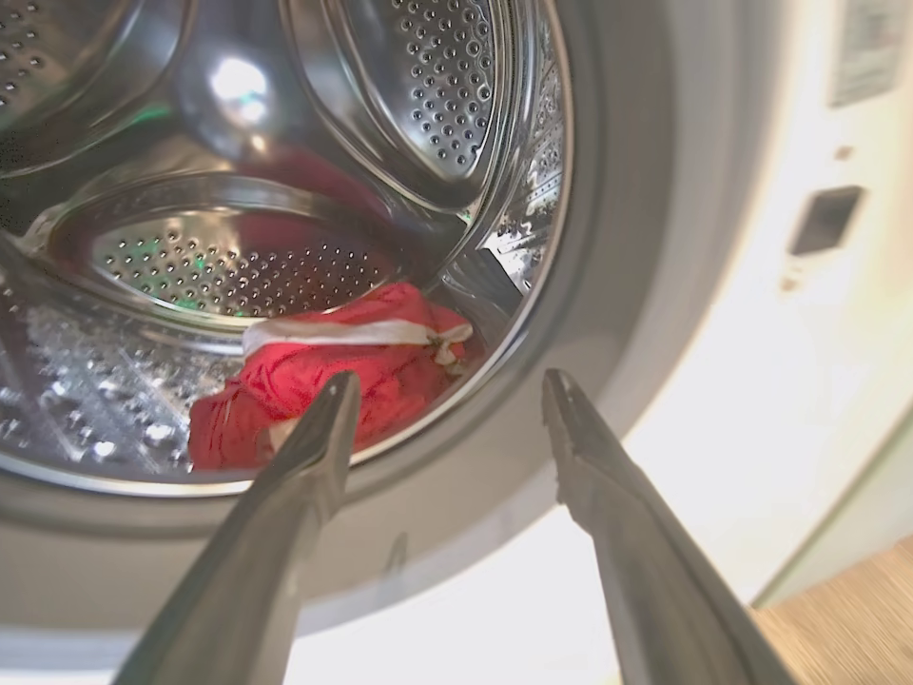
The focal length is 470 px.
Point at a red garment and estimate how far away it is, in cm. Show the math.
Pixel: (393, 336)
Endpoints: (190, 419), (464, 340)
Apparent size = √((464 − 190)² + (419 − 340)²) = 285 px
Actual size ≈ 23.3 cm
Distance from the camera = focal length × actual size ÷ apparent size = 470 × 23.3 ÷ 285 = 38.4 cm
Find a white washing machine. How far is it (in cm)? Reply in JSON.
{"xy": [820, 148], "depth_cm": 14.2}
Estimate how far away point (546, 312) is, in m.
0.206
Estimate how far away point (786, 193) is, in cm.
14.9
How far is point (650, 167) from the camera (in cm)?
13.5
